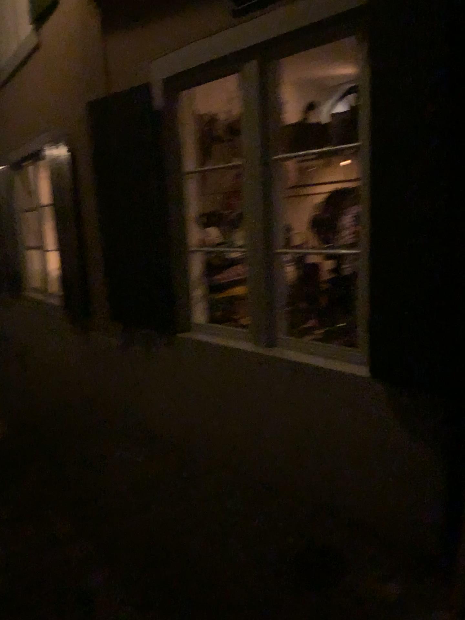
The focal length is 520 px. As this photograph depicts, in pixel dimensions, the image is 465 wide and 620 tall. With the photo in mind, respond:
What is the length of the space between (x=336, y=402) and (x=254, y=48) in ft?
5.88

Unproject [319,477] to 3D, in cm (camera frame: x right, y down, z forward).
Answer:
(45, 88, 263)

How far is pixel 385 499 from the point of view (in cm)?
235

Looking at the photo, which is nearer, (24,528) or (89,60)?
(24,528)

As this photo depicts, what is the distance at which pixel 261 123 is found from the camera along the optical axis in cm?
265

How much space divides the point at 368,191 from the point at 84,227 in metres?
2.81

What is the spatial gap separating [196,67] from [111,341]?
2142 mm

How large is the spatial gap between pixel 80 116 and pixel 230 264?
1.76 m

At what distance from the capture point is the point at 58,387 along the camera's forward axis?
191 inches

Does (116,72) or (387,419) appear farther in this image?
(116,72)

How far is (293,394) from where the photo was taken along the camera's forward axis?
2680 mm

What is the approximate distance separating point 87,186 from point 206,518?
269 centimetres

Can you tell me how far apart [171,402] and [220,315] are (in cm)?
67

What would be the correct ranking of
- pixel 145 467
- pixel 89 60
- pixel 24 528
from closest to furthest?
1. pixel 24 528
2. pixel 145 467
3. pixel 89 60

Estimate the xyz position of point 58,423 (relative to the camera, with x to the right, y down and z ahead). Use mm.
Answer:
(-1360, 947, 4055)

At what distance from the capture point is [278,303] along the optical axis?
2.76 metres

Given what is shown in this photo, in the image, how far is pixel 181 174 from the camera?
10.3 ft

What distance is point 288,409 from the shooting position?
8.92 feet

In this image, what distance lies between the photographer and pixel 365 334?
2.26 meters

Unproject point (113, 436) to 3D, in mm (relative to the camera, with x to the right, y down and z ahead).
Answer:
(-847, 956, 3721)

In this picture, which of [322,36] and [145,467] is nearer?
[322,36]

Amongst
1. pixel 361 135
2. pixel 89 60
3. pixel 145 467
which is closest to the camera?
pixel 361 135

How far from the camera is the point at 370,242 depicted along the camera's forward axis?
7.13 feet
